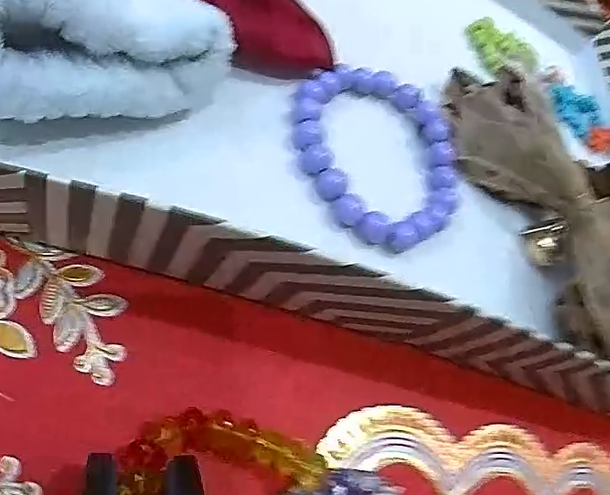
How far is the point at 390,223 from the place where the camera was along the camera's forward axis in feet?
0.57

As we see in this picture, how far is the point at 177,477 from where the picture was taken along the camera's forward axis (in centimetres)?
10.5

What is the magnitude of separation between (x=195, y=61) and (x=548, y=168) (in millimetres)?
127

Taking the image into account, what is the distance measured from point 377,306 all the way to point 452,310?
1.9 cm

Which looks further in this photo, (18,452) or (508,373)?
(508,373)

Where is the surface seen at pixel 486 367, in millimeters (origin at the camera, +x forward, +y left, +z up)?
(168, -58, -34)

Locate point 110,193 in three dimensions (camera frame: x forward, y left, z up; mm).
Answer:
(106, 38, 11)

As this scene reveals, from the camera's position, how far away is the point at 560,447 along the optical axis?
181 millimetres

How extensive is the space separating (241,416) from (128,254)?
5.0 centimetres

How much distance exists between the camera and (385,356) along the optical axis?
0.16m

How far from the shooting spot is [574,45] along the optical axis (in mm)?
308

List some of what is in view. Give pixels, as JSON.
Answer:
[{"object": "amber bead bracelet", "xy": [219, 434]}]

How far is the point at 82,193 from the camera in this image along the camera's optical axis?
4.19 inches

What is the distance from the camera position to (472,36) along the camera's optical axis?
0.26 metres

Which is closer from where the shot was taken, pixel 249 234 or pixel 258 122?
pixel 249 234

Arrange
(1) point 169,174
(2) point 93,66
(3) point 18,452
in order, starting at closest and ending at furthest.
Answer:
(3) point 18,452 → (2) point 93,66 → (1) point 169,174

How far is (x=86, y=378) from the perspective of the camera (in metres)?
0.12
